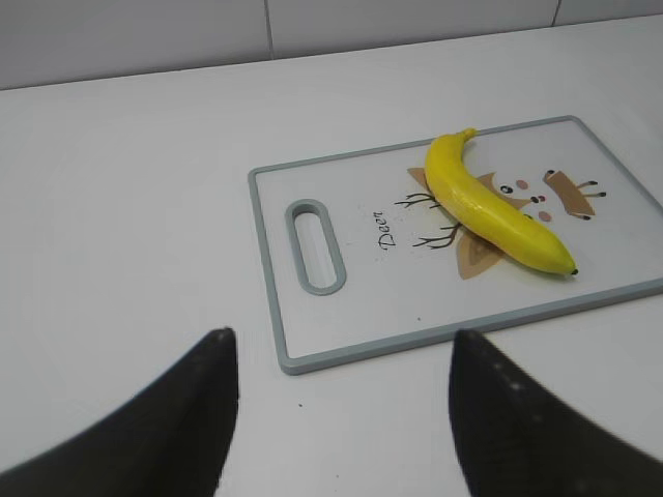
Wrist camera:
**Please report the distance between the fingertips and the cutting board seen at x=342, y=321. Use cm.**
28.4

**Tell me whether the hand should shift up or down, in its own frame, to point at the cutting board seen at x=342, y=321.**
down

